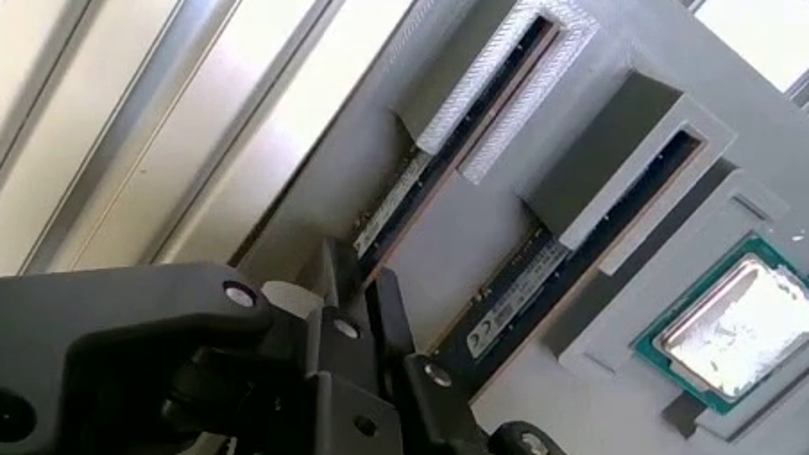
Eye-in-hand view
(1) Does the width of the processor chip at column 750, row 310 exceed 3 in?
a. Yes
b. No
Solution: b
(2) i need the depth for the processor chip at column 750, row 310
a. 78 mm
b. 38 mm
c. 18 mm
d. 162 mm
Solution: d
